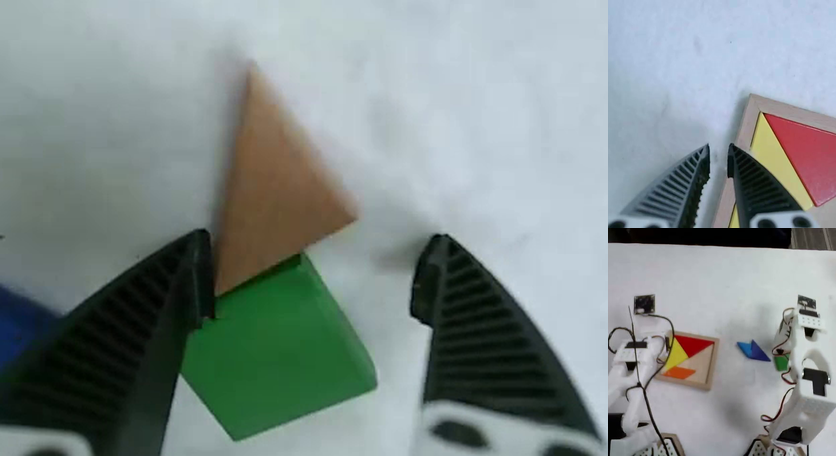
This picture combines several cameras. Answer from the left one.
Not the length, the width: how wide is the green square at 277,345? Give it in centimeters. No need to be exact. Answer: That'd be about 4 cm.
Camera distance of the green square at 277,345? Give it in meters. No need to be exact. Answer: About 0.12 m from the camera.
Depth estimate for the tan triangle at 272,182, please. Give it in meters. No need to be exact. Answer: It's roughly 0.11 m from the lens.
